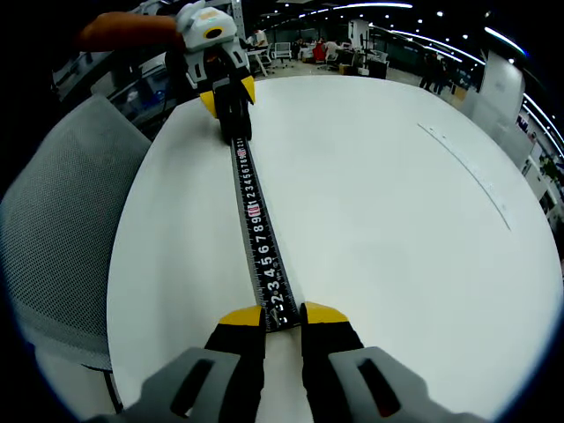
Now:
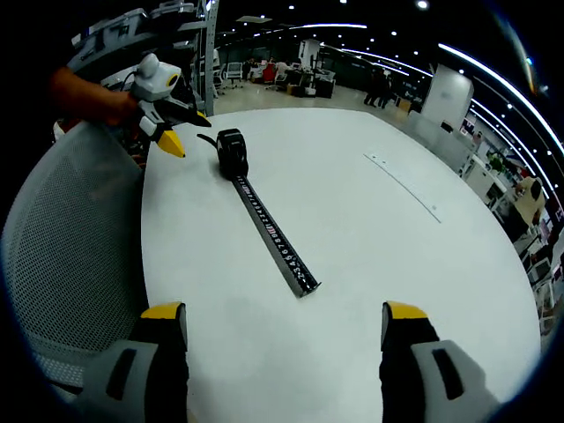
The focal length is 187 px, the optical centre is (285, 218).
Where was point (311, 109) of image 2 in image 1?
[357, 78]
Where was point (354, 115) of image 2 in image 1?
[408, 88]
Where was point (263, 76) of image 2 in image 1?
[314, 55]
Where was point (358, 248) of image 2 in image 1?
[398, 261]
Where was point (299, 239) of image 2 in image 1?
[300, 233]
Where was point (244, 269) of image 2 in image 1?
[204, 268]
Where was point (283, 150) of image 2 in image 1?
[312, 112]
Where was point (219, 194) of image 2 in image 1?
[212, 163]
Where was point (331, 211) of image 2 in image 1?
[365, 193]
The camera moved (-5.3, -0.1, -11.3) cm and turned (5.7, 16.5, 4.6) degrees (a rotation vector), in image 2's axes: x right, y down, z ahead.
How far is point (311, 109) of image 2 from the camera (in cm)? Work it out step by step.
Match in image 1: (357, 78)
Lens distortion: too large to triangulate
Estimated depth ≈ 76.6 cm
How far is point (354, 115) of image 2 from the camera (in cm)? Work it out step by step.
Match in image 1: (408, 88)
Lens distortion: too large to triangulate
Estimated depth ≈ 84.8 cm
